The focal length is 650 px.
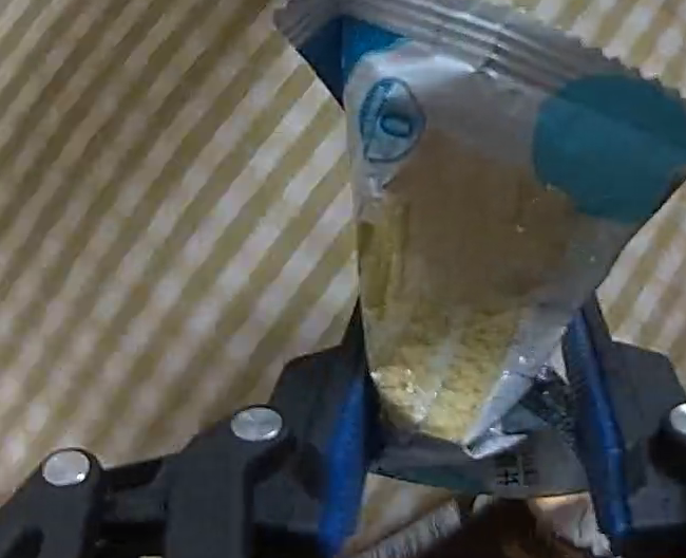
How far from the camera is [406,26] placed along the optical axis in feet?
0.236

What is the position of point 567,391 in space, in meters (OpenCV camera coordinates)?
(0.036, 0.020, 0.102)

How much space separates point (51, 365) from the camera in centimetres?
14.4

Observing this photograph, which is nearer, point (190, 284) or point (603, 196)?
point (603, 196)

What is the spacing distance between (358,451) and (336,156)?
0.070 meters

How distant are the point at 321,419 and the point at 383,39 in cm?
5.2

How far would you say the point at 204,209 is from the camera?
14.2 centimetres

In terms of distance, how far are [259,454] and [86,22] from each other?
112mm

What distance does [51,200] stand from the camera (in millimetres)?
142

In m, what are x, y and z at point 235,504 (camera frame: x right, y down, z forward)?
(-0.014, 0.027, 0.075)

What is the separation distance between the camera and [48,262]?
0.143m

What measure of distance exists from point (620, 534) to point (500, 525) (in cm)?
6.7

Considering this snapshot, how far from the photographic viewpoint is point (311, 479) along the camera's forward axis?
0.083 metres

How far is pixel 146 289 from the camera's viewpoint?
0.468ft

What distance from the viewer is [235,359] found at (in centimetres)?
14.3

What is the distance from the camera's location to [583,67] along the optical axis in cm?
6.6

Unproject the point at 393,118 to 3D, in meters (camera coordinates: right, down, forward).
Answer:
(0.006, -0.019, 0.076)

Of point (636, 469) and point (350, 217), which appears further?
point (350, 217)

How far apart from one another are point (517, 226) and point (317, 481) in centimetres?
4.2

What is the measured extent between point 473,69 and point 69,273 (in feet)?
0.362

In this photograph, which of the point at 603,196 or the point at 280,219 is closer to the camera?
the point at 603,196
